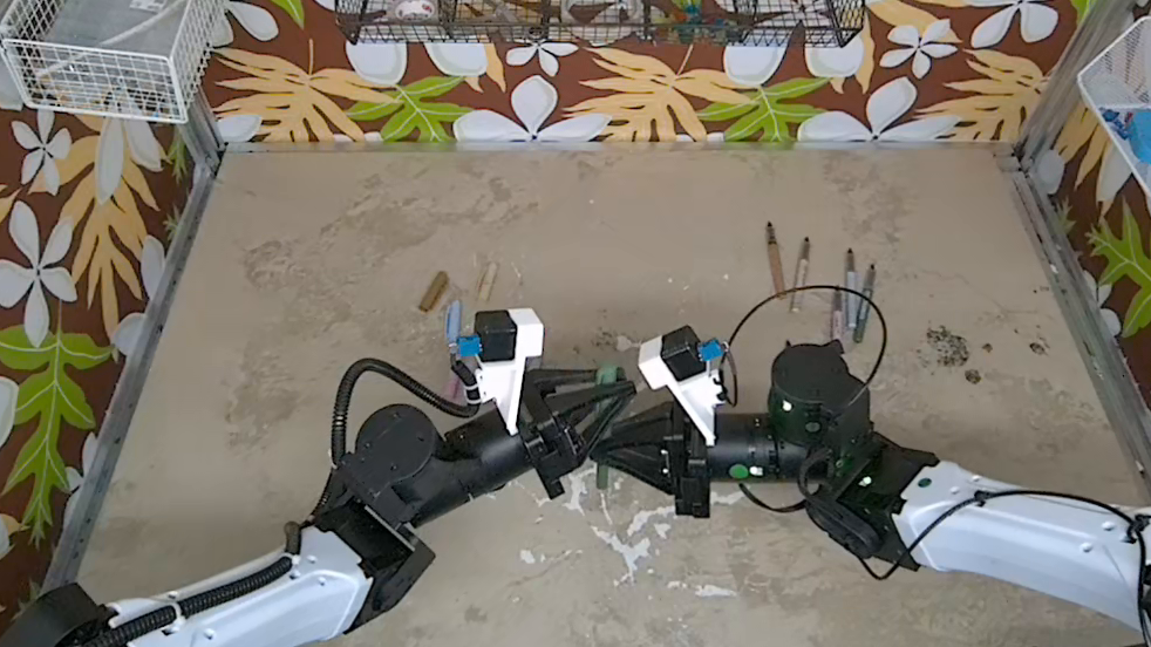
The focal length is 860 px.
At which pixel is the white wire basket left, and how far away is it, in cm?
(121, 0), 87.3 cm
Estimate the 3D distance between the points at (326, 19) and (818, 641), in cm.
89.3
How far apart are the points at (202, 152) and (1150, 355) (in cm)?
126.4
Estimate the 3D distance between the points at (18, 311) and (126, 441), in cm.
19.6
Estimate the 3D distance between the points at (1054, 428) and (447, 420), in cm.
69.7
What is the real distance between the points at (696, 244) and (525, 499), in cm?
40.4
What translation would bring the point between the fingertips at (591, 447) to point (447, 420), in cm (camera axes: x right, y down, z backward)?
-11.7, -3.3, 4.6
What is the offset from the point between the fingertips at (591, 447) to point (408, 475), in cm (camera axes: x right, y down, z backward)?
-12.7, -1.9, 15.2
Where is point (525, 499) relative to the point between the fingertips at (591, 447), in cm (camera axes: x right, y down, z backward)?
-6.6, 9.7, -16.6
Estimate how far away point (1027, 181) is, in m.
1.242
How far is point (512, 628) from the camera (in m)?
0.832
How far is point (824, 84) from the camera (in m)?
1.187
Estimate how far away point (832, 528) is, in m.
0.649
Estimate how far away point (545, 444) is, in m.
0.646
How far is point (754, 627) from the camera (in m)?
0.832
